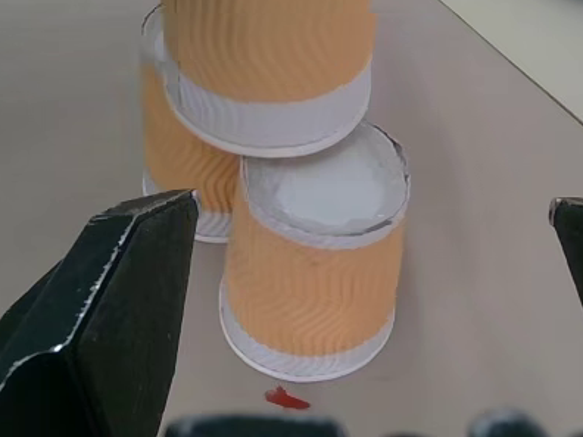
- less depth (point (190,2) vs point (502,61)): point (190,2)
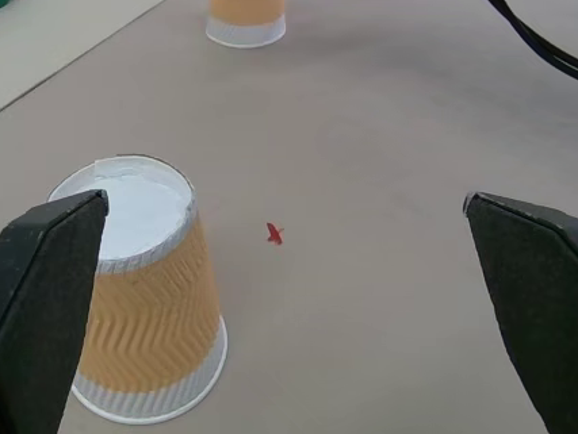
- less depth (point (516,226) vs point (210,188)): point (516,226)
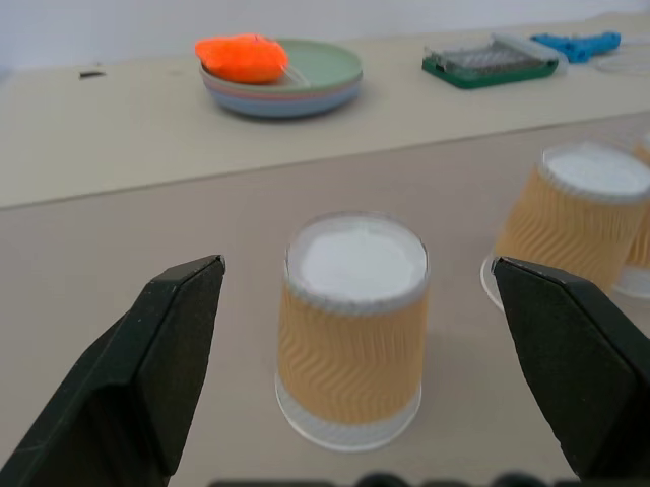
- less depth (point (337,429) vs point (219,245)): point (337,429)
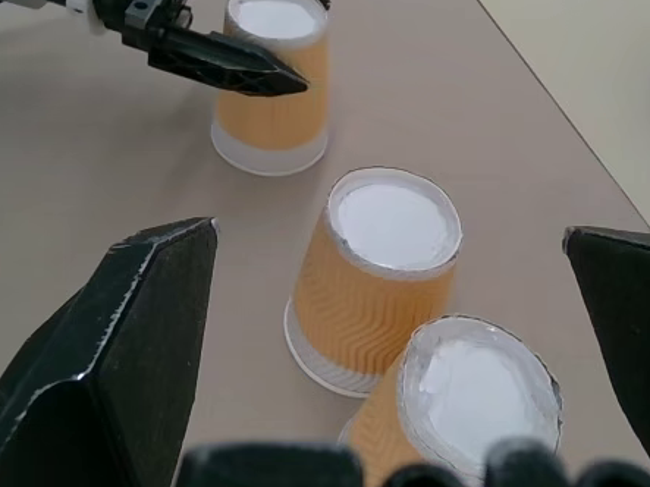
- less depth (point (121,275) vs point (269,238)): point (121,275)
